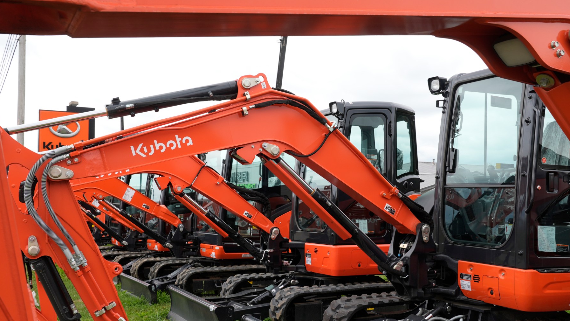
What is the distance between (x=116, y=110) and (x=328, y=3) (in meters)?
3.13

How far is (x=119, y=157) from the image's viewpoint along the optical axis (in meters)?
4.80

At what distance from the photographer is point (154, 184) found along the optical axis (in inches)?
617

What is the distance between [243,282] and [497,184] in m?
4.85

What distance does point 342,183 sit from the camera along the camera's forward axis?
540 cm

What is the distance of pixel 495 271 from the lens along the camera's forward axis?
15.4ft

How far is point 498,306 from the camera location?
4.90m

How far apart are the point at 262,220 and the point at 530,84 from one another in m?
6.84

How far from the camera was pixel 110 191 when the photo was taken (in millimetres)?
10769

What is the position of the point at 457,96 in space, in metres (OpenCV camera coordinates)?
(1.67, -0.61, 5.36)

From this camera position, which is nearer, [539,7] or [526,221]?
[539,7]

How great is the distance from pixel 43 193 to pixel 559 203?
162 inches

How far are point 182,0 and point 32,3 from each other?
39 cm

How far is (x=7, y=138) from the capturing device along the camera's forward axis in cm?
495

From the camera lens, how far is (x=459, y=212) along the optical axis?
17.2ft

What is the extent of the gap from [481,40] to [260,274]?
7027 millimetres

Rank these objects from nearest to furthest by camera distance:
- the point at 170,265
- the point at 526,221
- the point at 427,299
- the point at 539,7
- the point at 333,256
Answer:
the point at 539,7 → the point at 526,221 → the point at 427,299 → the point at 333,256 → the point at 170,265

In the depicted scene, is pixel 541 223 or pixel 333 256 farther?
pixel 333 256

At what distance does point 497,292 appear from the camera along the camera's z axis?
4666 millimetres

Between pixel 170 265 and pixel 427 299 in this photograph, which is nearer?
pixel 427 299

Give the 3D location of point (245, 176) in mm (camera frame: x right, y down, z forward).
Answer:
(-735, 302, 10495)

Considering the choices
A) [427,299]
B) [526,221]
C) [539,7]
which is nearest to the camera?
[539,7]

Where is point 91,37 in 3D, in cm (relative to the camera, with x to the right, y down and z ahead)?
(-58, -37, 172)
